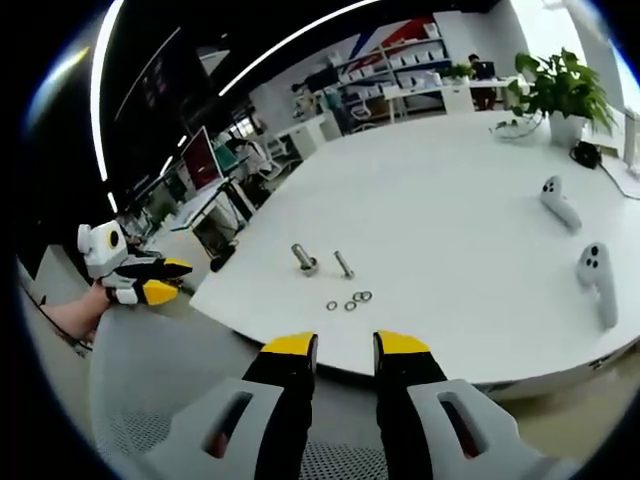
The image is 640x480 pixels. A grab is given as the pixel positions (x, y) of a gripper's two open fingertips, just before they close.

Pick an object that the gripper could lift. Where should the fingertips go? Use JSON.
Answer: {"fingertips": [[294, 264], [310, 250]]}

